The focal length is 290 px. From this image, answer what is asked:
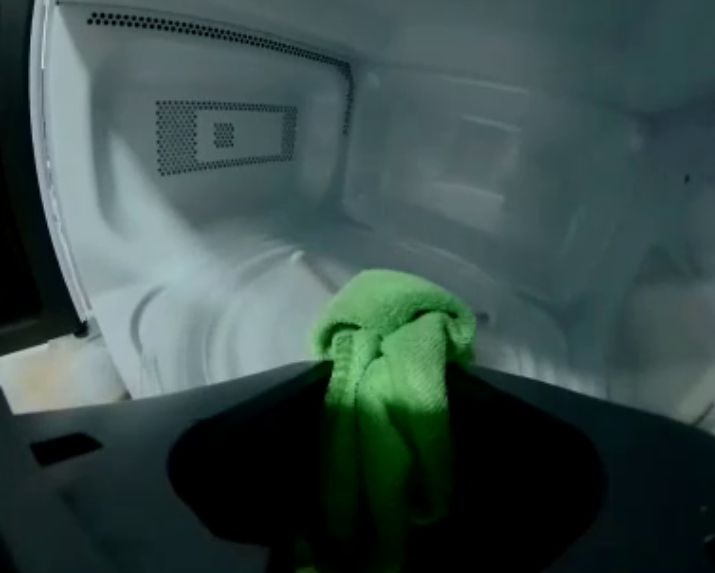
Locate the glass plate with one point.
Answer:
(236, 296)

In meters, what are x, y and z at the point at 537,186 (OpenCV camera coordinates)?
(0.168, -0.088, 0.224)

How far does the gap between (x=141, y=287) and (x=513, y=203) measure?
0.320 m

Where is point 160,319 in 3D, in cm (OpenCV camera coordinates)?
(-12.8, 2.6, 17.3)

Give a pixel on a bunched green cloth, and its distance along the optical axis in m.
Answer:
[389, 441], 0.088 m

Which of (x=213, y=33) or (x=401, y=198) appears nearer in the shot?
(x=213, y=33)

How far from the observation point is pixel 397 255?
0.281m

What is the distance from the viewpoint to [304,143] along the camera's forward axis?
0.277m

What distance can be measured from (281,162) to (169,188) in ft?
0.377

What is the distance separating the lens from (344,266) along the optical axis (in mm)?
245

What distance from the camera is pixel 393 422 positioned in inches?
3.56

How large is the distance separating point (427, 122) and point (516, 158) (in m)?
0.095

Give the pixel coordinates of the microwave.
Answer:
[442,35]

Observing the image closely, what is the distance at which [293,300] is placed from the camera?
20.6 centimetres

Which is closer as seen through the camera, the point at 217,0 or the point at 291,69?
the point at 217,0

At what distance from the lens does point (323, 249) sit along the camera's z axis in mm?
261

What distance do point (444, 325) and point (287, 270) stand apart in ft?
0.520

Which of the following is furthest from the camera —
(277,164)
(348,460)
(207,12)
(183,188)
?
(277,164)

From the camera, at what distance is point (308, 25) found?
0.163 metres

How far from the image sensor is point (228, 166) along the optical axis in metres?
0.227
